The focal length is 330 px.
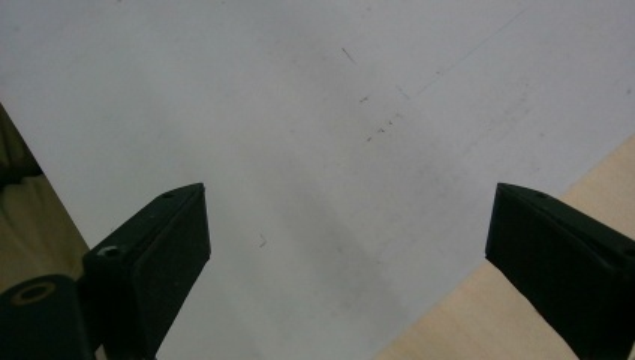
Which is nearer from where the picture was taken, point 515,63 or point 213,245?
point 213,245

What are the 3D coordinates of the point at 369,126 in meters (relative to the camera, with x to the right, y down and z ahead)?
(0.039, -0.039, 0.241)

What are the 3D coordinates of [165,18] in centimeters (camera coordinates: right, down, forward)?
(-12.4, -13.2, 26.5)

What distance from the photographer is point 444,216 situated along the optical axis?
22.6cm

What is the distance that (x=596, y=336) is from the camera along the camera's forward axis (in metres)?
0.064

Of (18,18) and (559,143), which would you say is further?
(18,18)

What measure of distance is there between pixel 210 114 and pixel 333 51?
0.107 m

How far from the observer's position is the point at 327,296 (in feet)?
0.711

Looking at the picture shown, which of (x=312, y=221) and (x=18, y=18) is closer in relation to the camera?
(x=312, y=221)

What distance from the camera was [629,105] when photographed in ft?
0.786

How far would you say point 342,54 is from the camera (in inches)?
9.99

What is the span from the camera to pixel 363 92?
9.70 inches

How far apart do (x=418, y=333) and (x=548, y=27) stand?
0.253m

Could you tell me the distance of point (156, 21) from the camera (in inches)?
10.41

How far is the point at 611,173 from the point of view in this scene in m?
0.229

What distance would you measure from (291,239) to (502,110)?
18.2 cm

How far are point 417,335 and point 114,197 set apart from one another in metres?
0.232

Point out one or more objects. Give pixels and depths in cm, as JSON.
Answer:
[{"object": "bare white board", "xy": [315, 135], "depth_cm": 24.0}]
